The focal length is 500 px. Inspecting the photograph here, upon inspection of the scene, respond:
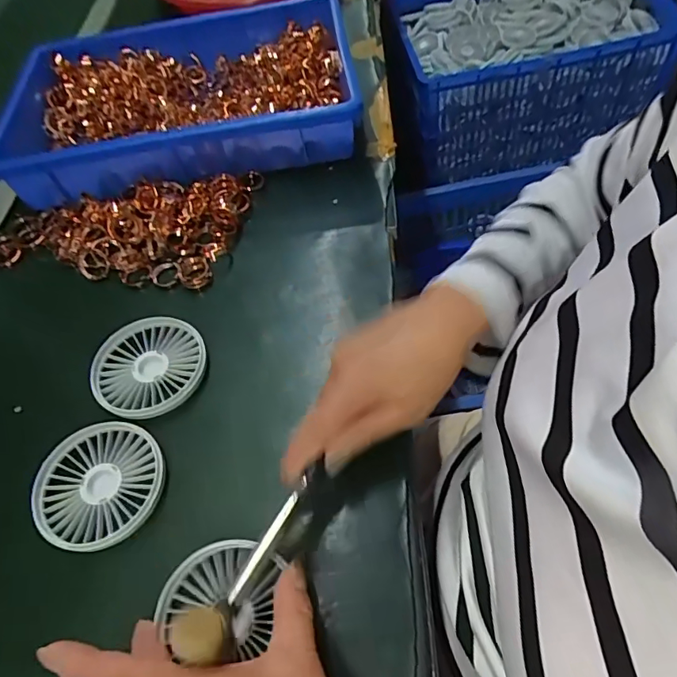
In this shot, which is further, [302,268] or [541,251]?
[302,268]

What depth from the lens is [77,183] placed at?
0.504 m

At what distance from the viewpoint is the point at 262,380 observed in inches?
15.16

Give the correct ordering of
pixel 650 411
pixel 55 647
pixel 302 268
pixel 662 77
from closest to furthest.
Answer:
pixel 650 411 → pixel 55 647 → pixel 302 268 → pixel 662 77

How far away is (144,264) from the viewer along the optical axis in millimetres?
458

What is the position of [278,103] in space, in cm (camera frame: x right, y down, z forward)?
(-6.4, -25.0, 55.2)

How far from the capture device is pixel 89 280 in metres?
0.463

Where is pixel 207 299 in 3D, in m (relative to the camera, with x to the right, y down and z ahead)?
(-0.114, -0.033, 0.441)

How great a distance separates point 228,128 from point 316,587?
396mm

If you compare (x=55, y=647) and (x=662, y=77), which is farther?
(x=662, y=77)

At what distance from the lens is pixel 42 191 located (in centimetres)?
50.3

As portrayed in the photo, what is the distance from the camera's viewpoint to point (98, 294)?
463 mm

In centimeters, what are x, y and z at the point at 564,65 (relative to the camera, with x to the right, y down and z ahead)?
(56.1, -67.3, 126.4)

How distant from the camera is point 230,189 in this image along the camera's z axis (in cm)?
48.6

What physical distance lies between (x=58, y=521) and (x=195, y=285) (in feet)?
0.692

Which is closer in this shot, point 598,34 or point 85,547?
point 85,547

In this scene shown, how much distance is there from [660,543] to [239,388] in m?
0.291

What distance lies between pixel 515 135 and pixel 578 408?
53.36 inches

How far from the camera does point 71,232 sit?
48.8cm

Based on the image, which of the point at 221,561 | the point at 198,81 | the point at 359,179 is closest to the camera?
the point at 221,561

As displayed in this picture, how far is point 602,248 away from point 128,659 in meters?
0.318

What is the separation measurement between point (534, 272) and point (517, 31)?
1314 millimetres

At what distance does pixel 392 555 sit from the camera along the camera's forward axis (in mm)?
315
